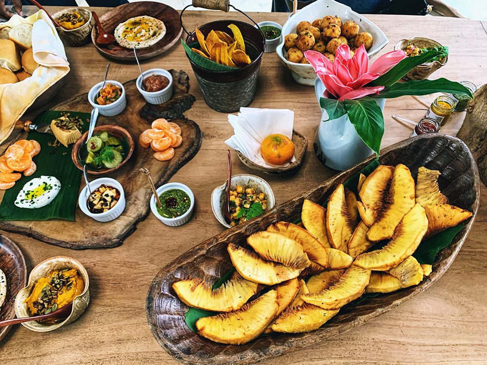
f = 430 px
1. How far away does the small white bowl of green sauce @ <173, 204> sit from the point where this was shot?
67.1 centimeters.
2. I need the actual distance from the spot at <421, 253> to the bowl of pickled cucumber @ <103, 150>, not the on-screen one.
51.8 centimeters.
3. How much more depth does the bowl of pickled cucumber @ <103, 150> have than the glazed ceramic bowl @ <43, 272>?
12.8 centimeters.
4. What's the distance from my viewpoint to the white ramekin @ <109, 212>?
65.5 centimeters.
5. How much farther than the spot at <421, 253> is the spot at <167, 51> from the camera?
35.3 centimeters.
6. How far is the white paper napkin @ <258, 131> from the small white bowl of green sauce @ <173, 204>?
18.7 centimeters.
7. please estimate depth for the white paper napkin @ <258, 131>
71.6 centimeters.
